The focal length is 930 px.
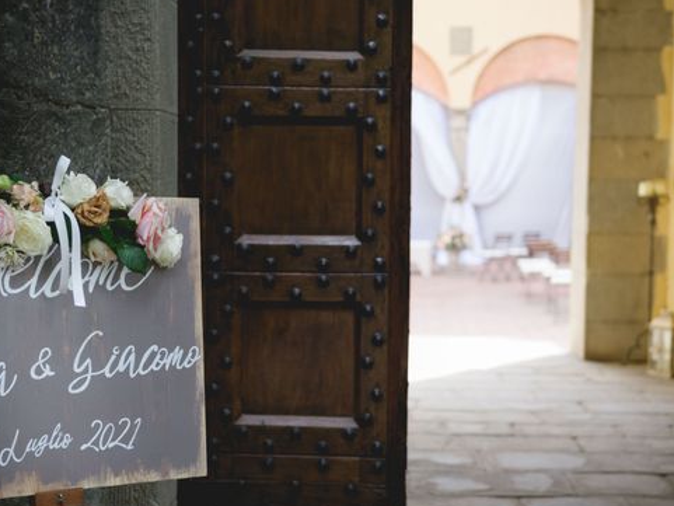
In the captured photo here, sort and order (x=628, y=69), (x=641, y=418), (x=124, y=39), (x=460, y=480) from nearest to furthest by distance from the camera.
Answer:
(x=124, y=39)
(x=460, y=480)
(x=641, y=418)
(x=628, y=69)

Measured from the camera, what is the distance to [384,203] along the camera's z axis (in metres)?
2.46

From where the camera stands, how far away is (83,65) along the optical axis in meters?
2.26

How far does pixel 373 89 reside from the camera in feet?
7.98

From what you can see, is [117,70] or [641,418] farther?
[641,418]

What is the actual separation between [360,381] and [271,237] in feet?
1.50

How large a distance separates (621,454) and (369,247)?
7.03 feet

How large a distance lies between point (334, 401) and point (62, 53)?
3.73 ft

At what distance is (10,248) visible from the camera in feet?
5.31

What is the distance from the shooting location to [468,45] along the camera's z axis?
587 inches

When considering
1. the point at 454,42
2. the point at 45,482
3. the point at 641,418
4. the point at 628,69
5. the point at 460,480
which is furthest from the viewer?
the point at 454,42

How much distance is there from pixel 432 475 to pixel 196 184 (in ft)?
5.92

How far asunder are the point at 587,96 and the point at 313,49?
14.2ft

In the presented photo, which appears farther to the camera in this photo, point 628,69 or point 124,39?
point 628,69

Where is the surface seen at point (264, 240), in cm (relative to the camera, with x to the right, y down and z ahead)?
(-19, -3, 248)

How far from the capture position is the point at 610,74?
6.28m

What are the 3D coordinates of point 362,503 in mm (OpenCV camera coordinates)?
(69, 683, 2521)

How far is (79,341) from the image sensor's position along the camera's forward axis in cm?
171

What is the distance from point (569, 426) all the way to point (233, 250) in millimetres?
2646

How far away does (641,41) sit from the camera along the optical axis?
628cm

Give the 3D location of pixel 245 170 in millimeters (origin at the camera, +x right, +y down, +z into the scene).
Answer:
(-244, -222, 2490)

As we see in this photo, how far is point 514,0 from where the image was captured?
14.9m

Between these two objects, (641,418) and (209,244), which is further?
(641,418)
